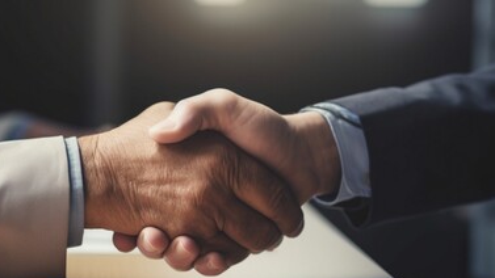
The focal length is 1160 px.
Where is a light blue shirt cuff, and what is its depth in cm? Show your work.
Pixel: (75, 194)
Edges: (74, 137), (76, 245)
Size in pixels = √((76 - 74)² + (245 - 137)²) = 108 px
True size ≈ 8.6 cm
Distance = focal length × true size / size in pixels = 1160 × 8.6 / 108 = 92.4 cm
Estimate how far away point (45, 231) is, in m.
0.894
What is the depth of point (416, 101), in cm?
113.3
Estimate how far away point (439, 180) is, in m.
1.133
